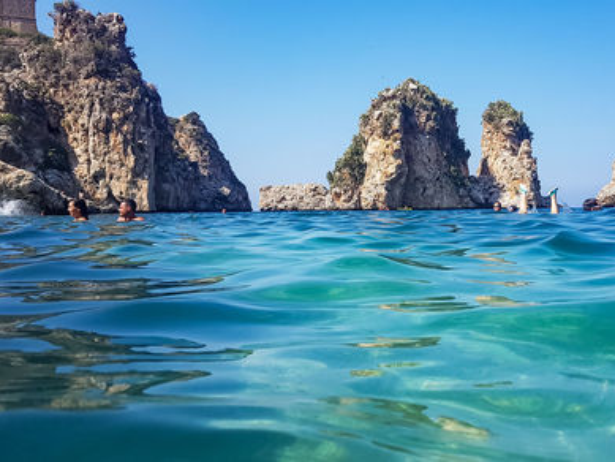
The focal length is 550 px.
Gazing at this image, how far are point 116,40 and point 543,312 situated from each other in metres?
62.9

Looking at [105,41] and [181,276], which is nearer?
[181,276]

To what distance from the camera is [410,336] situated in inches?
115

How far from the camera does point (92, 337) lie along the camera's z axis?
305 cm

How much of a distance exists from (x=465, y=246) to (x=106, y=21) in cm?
5901

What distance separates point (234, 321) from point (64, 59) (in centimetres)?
6058

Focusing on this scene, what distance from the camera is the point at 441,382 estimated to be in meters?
2.16

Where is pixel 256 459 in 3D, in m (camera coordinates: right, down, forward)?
(-0.13, 0.59, 1.47)

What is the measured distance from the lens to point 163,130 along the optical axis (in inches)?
2479

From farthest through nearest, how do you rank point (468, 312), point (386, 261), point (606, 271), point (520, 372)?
point (386, 261)
point (606, 271)
point (468, 312)
point (520, 372)

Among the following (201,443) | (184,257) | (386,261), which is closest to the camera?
(201,443)

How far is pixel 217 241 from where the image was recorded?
1111cm

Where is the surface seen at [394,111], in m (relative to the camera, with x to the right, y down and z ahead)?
(11.98, -16.35, 74.93)

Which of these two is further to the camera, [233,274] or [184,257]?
[184,257]

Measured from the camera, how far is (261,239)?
1108cm

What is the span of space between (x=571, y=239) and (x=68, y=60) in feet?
189

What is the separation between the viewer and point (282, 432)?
5.35ft

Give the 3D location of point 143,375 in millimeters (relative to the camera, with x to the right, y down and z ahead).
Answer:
(-651, 580, 2311)

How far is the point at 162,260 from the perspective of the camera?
723 centimetres

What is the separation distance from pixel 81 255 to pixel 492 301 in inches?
232

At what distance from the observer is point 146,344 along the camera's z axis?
2.91 m

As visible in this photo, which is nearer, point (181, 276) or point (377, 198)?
point (181, 276)

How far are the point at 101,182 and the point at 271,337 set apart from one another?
5355cm
